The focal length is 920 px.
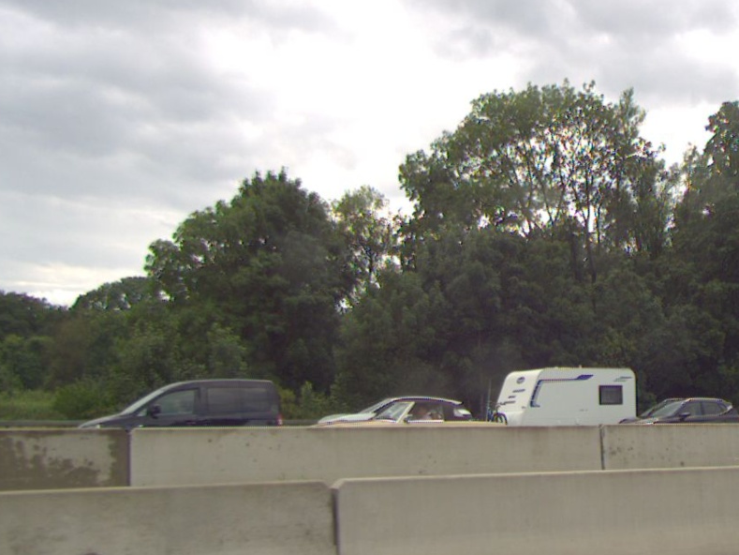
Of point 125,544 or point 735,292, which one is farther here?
point 735,292

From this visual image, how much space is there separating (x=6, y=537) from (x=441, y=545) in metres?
2.72

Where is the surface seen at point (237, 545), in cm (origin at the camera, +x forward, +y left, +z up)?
(599, 84, -165)

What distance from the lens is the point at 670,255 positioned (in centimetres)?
5525

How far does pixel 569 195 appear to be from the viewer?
70.3 meters

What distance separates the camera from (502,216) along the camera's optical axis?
6067cm

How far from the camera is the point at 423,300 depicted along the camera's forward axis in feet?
155

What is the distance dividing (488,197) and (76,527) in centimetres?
4994

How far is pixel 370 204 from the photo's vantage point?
229 ft

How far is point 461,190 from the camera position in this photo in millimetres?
56432

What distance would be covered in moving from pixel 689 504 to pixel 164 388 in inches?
1474

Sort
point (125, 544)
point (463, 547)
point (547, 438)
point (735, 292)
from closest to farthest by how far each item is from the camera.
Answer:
point (125, 544)
point (463, 547)
point (547, 438)
point (735, 292)

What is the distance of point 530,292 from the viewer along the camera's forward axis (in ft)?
160

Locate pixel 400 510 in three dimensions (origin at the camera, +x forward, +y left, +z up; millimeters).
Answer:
(6419, -212, -1567)

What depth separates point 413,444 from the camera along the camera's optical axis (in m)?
11.2

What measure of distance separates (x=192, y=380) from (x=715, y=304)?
2921 centimetres

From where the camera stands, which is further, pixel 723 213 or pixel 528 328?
pixel 723 213

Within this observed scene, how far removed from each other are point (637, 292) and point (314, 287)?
1767cm

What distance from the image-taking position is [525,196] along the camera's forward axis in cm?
5861

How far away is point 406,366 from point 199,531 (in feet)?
138

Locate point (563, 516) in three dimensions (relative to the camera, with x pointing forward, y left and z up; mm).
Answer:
(6885, -1486, -1765)

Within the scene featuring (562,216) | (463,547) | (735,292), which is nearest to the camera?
(463,547)

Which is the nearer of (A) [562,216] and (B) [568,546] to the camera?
(B) [568,546]
